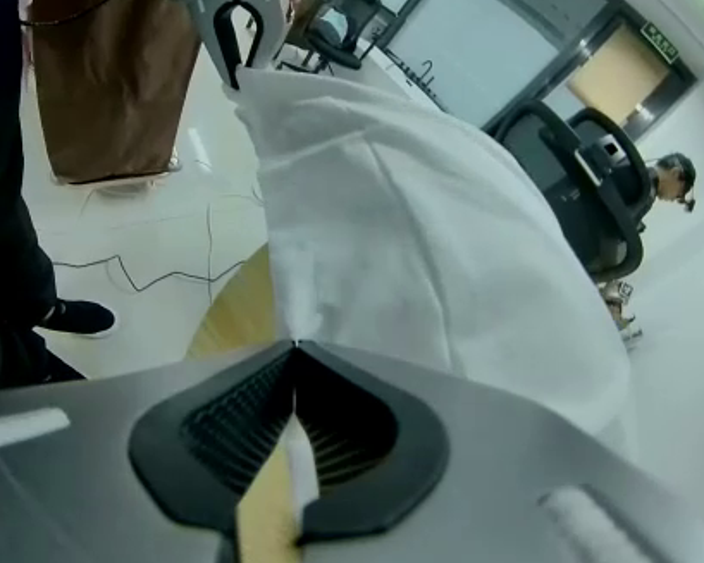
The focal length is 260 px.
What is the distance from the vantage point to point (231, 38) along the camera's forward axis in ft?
0.549

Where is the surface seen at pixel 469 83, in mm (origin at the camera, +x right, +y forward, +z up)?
(1288, 2074, 1876)

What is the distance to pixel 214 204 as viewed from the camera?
3.207 ft

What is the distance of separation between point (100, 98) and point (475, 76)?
117.22 inches

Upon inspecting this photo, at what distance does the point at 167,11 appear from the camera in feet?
0.809

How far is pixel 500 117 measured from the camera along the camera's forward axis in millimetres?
2083

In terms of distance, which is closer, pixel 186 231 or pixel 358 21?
pixel 186 231

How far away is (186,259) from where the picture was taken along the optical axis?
83.3cm

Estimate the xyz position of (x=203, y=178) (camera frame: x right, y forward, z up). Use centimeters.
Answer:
(-67.2, 98.3, 45.2)

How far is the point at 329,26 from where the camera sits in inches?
54.38

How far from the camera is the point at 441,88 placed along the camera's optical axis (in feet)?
7.351

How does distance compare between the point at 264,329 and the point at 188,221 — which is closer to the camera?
the point at 264,329

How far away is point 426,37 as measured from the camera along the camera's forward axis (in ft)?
6.671

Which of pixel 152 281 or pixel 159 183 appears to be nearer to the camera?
pixel 152 281

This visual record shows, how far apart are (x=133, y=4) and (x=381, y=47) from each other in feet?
10.537

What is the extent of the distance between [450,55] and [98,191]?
3168mm

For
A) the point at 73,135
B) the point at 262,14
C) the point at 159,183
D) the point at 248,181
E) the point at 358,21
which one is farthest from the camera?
the point at 358,21

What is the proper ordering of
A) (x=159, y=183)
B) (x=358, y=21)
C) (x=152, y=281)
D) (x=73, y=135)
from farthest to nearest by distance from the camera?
(x=358, y=21), (x=159, y=183), (x=152, y=281), (x=73, y=135)

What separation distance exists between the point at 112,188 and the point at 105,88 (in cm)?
53.2

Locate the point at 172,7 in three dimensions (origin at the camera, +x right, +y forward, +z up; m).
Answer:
(-0.342, 0.247, 0.535)

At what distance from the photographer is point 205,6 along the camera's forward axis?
120 millimetres

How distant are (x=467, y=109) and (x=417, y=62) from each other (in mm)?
793
